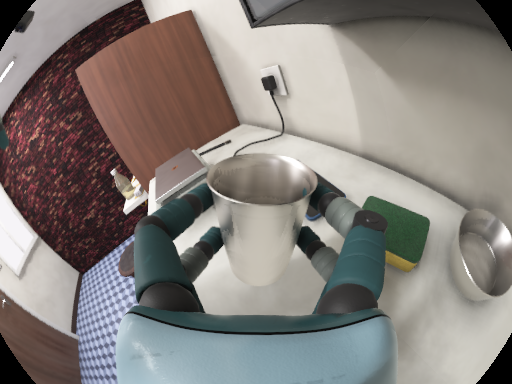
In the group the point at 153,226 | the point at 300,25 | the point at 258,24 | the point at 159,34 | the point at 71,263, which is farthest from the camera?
the point at 71,263

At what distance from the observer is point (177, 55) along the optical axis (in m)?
0.50

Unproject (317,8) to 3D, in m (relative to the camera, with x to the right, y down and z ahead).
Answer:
(0.063, -0.187, 0.101)

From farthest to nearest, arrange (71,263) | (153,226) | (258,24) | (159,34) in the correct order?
(71,263)
(159,34)
(258,24)
(153,226)

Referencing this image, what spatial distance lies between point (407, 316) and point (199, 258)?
211 mm

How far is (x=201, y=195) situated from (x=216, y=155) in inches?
18.60

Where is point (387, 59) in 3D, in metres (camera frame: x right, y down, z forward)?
(0.192, -0.193, 0.153)

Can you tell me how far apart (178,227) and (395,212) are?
0.22 m

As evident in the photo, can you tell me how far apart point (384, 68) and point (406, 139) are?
0.394ft

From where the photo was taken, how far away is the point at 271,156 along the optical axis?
0.13 m

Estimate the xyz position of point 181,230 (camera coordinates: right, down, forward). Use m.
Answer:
(-0.039, 0.020, 0.084)

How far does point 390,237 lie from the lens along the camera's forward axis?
0.15 meters

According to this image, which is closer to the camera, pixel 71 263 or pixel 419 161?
pixel 419 161

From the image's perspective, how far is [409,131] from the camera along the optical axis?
0.636ft

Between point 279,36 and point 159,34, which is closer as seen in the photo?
point 279,36

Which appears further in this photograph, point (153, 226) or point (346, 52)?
point (346, 52)

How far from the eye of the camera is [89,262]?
1602 mm

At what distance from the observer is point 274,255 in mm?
104

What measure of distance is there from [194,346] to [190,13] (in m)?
0.91

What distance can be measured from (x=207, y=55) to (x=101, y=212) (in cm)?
210.4

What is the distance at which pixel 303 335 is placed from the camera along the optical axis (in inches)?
1.00

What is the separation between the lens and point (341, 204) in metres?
0.09

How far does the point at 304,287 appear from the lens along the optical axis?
0.18m
